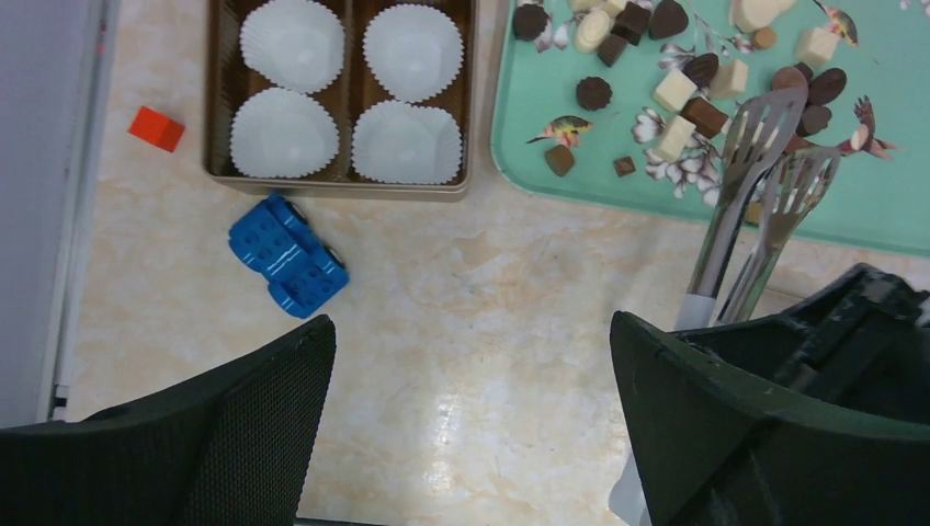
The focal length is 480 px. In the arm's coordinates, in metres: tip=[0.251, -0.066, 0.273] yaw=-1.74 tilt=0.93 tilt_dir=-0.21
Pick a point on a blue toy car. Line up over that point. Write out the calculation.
Blue toy car: at (275, 246)
Where the gripper would land: (455, 304)
Offset right in the picture ≈ -0.139 m
Offset up in the picture ≈ 0.045 m
Picture right, in the arm's axes = (cos(yaw), sin(yaw)) = (cos(-1.74), sin(-1.74)) = (-0.168, -0.986)
Picture up, in the arm's axes = (-sin(yaw), cos(yaw)) = (0.986, -0.168)
Move = offset right × picture right + offset up × picture up = -0.139 × (-0.168, -0.986) + 0.045 × (0.986, -0.168) = (0.068, 0.129) m
Target = tip + move = (0.251, -0.066) + (0.068, 0.129) = (0.319, 0.063) m
Distance to move = √(0.068² + 0.129²) = 0.146 m
Lined up before the move (within 0.02 m)? 0.146 ≥ 0.02, so no
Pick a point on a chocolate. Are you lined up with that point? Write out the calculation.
Chocolate: at (699, 70)
Where the gripper would land: (455, 304)
Offset right in the picture ≈ 0.205 m
Offset up in the picture ≈ 0.200 m
Picture right, in the arm's axes = (cos(yaw), sin(yaw)) = (cos(-1.74), sin(-1.74)) = (-0.168, -0.986)
Picture up, in the arm's axes = (-sin(yaw), cos(yaw)) = (0.986, -0.168)
Move = offset right × picture right + offset up × picture up = 0.205 × (-0.168, -0.986) + 0.200 × (0.986, -0.168) = (0.163, -0.236) m
Target = tip + move = (0.251, -0.066) + (0.163, -0.236) = (0.414, -0.302) m
Distance to move = √(0.163² + (-0.236)²) = 0.287 m
Lined up (within 0.02 m)? 0.287 ≥ 0.02, so no
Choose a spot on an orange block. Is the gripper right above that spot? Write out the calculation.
Orange block: at (152, 126)
Where the gripper would land: (455, 304)
Offset right in the picture ≈ -0.242 m
Offset up in the picture ≈ 0.141 m
Picture right, in the arm's axes = (cos(yaw), sin(yaw)) = (cos(-1.74), sin(-1.74)) = (-0.168, -0.986)
Picture up, in the arm's axes = (-sin(yaw), cos(yaw)) = (0.986, -0.168)
Move = offset right × picture right + offset up × picture up = -0.242 × (-0.168, -0.986) + 0.141 × (0.986, -0.168) = (0.180, 0.215) m
Target = tip + move = (0.251, -0.066) + (0.180, 0.215) = (0.431, 0.149) m
Distance to move = √(0.180² + 0.215²) = 0.280 m
Lined up (within 0.02 m)? 0.280 ≥ 0.02, so no
